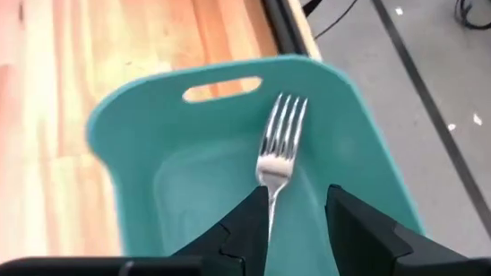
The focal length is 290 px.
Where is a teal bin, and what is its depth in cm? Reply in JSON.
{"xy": [174, 145], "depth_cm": 20.3}
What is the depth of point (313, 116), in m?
0.205
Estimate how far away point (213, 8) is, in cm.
27.3
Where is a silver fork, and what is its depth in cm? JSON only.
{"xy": [278, 149], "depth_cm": 20.1}
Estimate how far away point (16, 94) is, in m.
0.209
